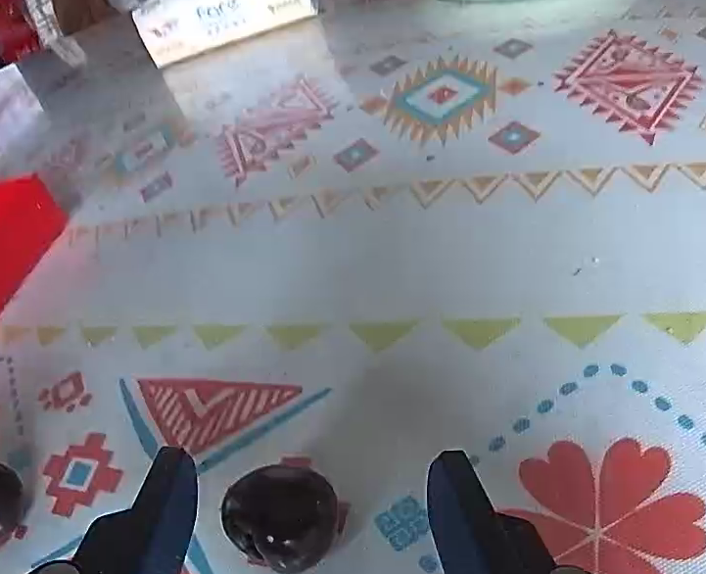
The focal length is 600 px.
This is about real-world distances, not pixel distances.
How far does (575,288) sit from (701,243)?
0.048 metres

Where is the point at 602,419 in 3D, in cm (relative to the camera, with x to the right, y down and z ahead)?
(6.5, 3.4, 14.4)

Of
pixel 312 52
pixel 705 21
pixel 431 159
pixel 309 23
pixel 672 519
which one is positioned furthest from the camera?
pixel 309 23

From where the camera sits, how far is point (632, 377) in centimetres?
14.9

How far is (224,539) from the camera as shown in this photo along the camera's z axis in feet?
0.499

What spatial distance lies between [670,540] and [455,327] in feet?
0.295

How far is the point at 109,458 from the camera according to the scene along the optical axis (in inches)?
7.26

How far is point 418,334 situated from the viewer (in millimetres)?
183

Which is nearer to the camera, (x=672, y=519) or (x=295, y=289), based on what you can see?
(x=672, y=519)

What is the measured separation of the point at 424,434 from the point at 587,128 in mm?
149

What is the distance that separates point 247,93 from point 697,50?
0.263 meters

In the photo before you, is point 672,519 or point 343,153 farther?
point 343,153

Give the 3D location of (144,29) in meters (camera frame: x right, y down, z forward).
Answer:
(-0.161, -0.205, 0.424)

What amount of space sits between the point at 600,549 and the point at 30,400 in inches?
8.42

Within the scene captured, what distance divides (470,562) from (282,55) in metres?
0.369

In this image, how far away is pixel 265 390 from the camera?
18.6cm

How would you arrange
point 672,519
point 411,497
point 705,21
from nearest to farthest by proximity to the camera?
point 672,519 → point 411,497 → point 705,21

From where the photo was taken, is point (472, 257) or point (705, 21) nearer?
point (472, 257)

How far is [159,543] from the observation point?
0.085 metres

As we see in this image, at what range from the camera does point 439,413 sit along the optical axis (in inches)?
6.35

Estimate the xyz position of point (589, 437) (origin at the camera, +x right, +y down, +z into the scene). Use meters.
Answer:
(0.061, 0.038, 0.142)

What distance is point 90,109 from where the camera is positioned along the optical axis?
0.455 m

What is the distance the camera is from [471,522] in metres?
0.090
